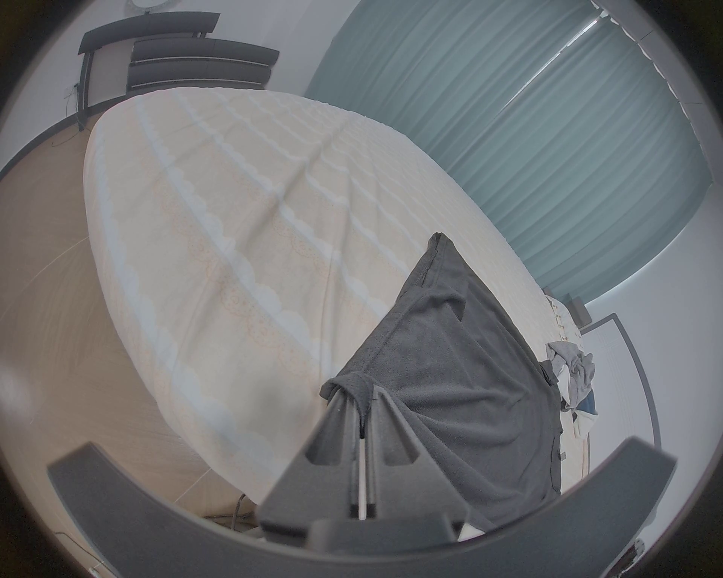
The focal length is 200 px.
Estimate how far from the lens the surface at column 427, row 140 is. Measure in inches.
The z-distance from the camera to the surface at column 427, row 140 is 49.4 inches.

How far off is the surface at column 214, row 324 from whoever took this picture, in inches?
By my estimate, the surface at column 214, row 324 is 4.1 inches from the camera.

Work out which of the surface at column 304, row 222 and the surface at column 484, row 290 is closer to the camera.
Of the surface at column 304, row 222 and the surface at column 484, row 290, the lower depth value goes to the surface at column 304, row 222.

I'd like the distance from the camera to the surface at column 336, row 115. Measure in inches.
Looking through the camera, the surface at column 336, row 115 is about 18.9 inches away.

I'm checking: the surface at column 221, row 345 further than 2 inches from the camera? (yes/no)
yes

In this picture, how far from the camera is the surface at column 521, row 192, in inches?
The camera sees the surface at column 521, row 192 at a depth of 42.5 inches.

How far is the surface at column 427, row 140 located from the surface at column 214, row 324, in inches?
The surface at column 427, row 140 and the surface at column 214, row 324 sit about 69.1 inches from each other.

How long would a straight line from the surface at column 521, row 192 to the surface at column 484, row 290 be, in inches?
The straight-line distance between the surface at column 521, row 192 and the surface at column 484, row 290 is 54.7 inches.

